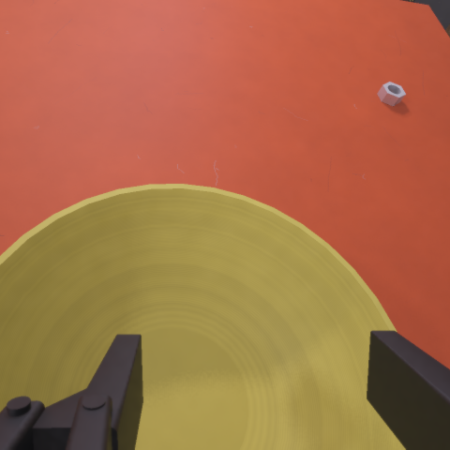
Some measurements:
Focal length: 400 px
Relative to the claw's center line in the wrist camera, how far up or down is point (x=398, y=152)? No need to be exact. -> Looks like 3 in up.
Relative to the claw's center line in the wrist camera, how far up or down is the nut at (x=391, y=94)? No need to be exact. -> Looks like 5 in up.
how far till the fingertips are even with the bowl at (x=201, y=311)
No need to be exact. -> About 4 in.
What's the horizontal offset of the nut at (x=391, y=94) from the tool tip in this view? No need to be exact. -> Best guess: 7 in to the right.
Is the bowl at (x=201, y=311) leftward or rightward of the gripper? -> Easy: left.
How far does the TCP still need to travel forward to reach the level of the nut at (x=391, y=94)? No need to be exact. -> 10 in along the approach axis.
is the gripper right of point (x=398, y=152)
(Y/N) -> N
